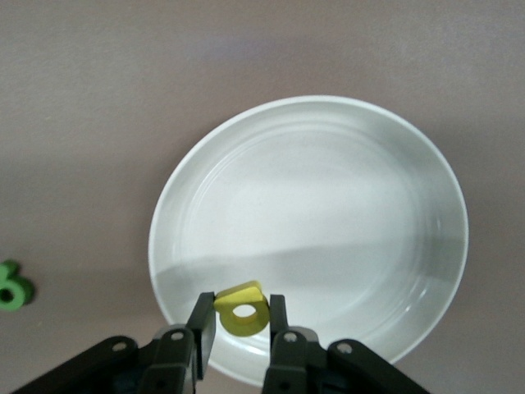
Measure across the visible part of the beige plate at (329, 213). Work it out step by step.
Real span: about 18.9 cm
Edge pixels: (162, 193), (467, 247)
Span in pixels = sqrt((467 - 162)^2 + (247 - 193)^2) = 310 px
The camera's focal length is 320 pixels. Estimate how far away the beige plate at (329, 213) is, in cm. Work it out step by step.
Distance from the camera = focal length * real span / span in pixels = 320 * 18.9 / 310 = 19.5 cm
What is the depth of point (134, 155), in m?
0.20
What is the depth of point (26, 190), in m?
0.20
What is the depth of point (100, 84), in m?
0.19
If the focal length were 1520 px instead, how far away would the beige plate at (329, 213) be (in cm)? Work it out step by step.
Distance from the camera = focal length * real span / span in pixels = 1520 * 18.9 / 310 = 92.7 cm
